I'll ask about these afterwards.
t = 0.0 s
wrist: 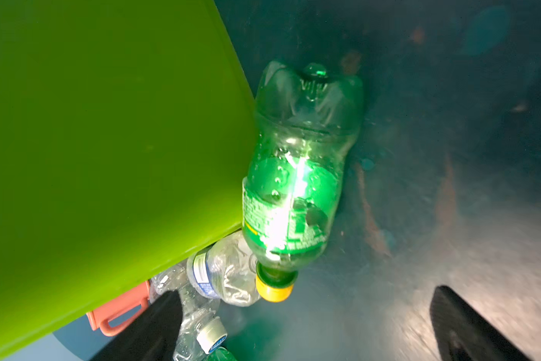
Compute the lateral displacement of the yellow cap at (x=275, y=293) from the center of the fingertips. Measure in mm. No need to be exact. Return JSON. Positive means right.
{"right_mm": -14}
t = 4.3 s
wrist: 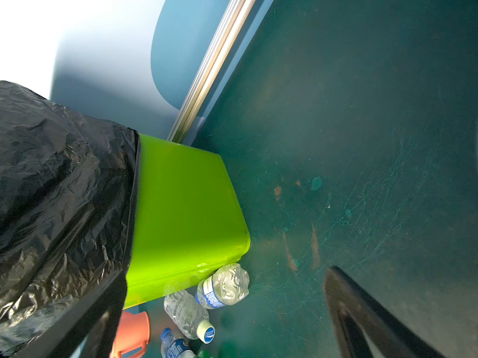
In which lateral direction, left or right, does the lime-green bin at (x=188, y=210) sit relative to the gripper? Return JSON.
{"result": "left"}
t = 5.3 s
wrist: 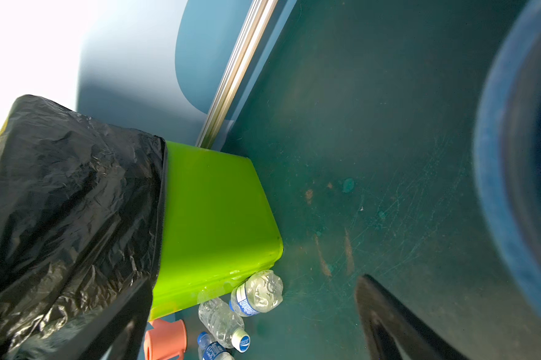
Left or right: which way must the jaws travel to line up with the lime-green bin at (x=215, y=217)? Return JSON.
{"result": "left"}
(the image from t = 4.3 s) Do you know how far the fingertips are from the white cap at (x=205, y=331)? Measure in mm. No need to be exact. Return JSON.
{"result_mm": 395}
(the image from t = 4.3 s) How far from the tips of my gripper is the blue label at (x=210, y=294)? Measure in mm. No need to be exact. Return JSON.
{"result_mm": 320}
